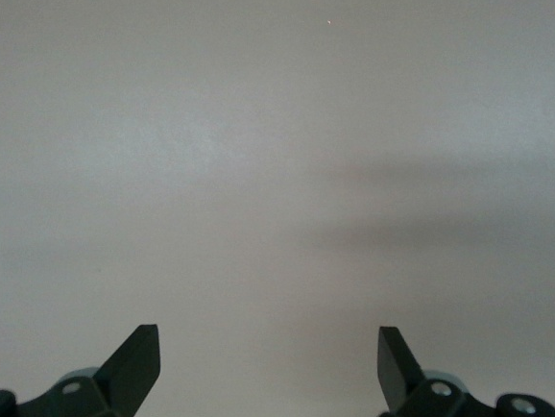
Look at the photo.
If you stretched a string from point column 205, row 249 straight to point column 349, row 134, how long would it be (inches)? 10.4 inches
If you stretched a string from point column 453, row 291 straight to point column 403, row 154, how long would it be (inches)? 8.5 inches
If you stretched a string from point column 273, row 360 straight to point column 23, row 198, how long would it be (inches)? 17.6 inches
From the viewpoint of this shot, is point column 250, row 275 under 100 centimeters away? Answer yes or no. Yes
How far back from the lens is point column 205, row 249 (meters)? 0.554 meters
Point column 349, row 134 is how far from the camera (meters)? 0.510 meters
